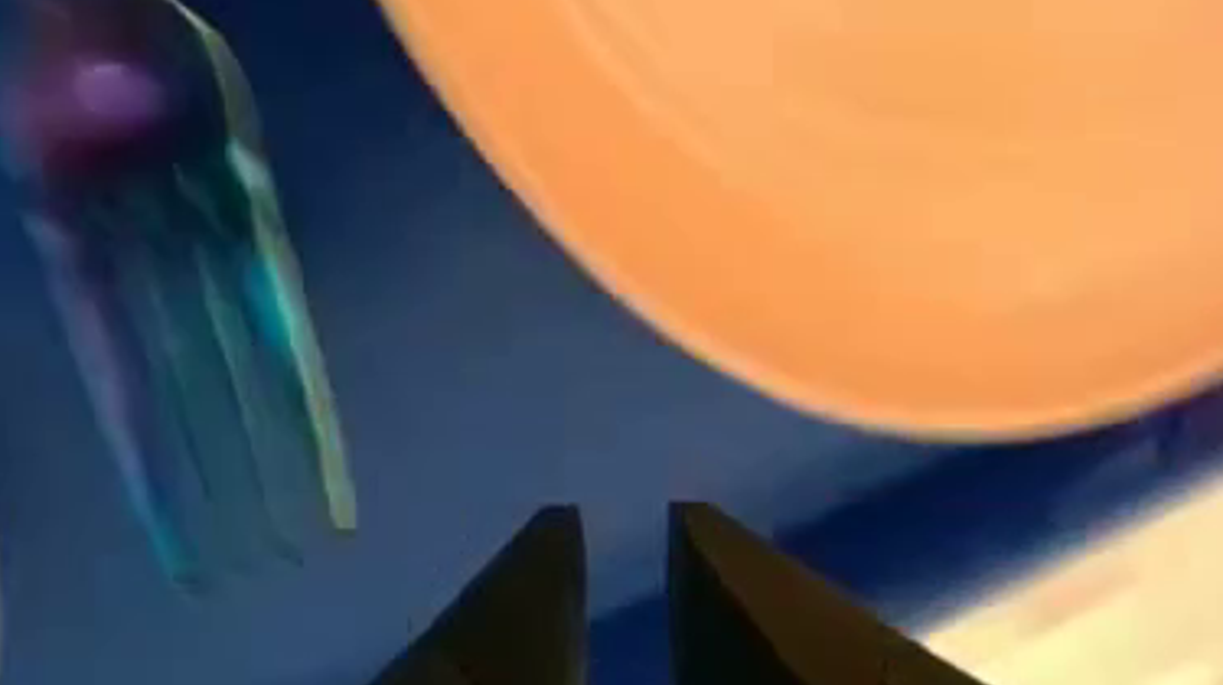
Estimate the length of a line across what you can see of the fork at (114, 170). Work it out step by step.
True size ≈ 2.8 cm
Edge pixels: (27, 203), (256, 117)
Size in pixels = √((256 - 27)² + (203 - 117)²) = 245 px
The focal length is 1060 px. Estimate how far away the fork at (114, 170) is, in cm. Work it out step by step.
Distance from the camera = focal length × true size / size in pixels = 1060 × 2.8 / 245 = 12.1 cm
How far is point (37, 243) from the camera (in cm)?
12.1
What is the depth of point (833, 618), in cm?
7.8
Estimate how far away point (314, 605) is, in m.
0.160
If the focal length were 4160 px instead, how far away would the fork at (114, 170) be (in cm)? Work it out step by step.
Distance from the camera = focal length × true size / size in pixels = 4160 × 2.8 / 245 = 47.5 cm
